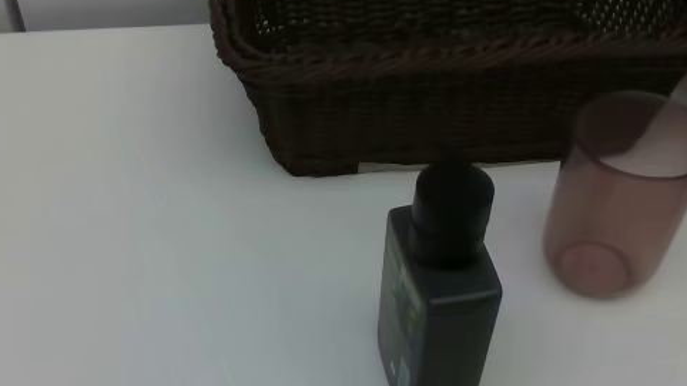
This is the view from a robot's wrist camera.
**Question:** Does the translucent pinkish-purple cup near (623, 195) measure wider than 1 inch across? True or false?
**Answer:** True.

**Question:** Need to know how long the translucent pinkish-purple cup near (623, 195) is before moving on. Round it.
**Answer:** Roughly 4 inches.

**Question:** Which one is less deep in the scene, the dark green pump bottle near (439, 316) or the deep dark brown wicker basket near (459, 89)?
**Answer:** The dark green pump bottle.

